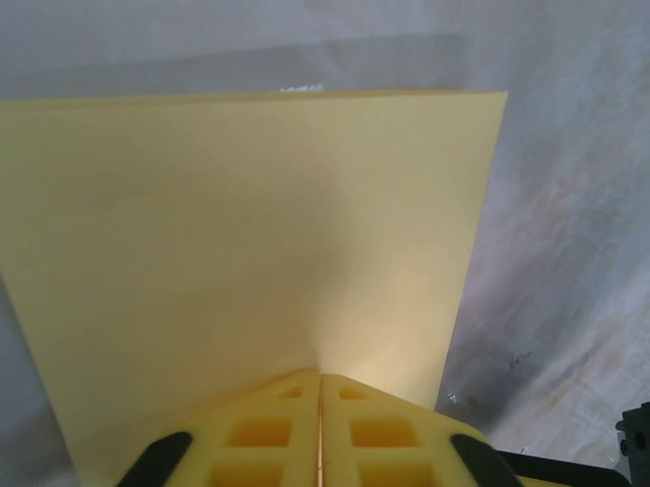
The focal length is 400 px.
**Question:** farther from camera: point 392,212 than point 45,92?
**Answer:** Yes.

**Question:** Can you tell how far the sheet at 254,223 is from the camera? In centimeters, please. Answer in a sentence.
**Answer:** The sheet at 254,223 appears at a camera distance of 7.3cm.

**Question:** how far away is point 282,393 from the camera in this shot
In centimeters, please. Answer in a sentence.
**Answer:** Measured from the camera, point 282,393 is 8.1cm away.

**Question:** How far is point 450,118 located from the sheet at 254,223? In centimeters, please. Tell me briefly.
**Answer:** Straight-line distance, point 450,118 to the sheet at 254,223: 5.3cm.

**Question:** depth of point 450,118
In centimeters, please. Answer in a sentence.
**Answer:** From the lens, point 450,118 is about 9.2cm away.

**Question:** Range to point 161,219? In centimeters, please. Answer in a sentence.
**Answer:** The image puts point 161,219 at a depth of 6.5cm.

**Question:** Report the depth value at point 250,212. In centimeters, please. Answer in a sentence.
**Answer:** Relative to the camera, point 250,212 sits at a depth of 7.2cm.

